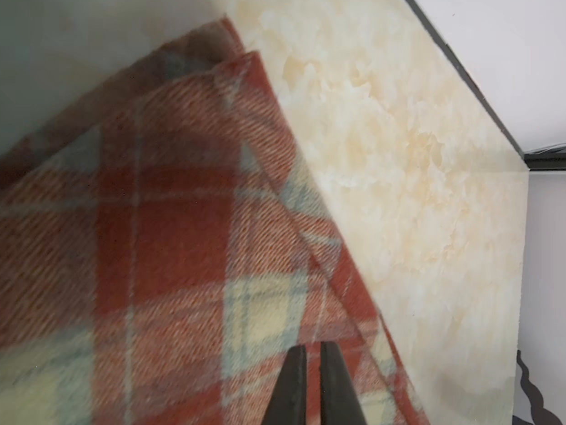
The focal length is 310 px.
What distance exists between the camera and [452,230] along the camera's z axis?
342 millimetres

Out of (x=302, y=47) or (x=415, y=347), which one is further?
(x=415, y=347)

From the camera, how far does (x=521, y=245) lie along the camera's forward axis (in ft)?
1.815

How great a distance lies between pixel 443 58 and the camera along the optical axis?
0.307 metres

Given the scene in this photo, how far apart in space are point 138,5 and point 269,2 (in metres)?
0.072

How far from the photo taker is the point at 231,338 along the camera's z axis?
0.154 m

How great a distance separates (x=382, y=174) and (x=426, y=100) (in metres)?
0.104

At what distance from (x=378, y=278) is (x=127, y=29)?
0.223 metres

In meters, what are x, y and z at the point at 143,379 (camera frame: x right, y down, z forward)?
(-0.055, 0.062, 0.133)

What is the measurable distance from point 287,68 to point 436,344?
30.9 centimetres

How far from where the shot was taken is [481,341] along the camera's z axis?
422mm

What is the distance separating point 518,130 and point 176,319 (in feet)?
2.177

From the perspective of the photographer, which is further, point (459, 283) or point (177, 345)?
point (459, 283)

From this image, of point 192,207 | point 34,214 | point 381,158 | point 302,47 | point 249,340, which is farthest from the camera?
point 381,158

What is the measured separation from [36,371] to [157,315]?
3.7 cm

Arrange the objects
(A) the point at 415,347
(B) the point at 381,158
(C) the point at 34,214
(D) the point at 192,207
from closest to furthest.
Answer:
(C) the point at 34,214, (D) the point at 192,207, (B) the point at 381,158, (A) the point at 415,347

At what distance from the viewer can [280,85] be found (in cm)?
17.4

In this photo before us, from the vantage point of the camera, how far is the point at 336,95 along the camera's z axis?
204 mm

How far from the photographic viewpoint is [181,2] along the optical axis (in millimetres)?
137

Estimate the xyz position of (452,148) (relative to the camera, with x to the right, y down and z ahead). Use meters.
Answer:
(0.197, -0.070, 0.332)

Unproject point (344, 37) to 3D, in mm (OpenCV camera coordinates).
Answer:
(44, -116, 205)

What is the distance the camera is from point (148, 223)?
0.410ft

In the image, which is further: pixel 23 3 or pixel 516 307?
pixel 516 307
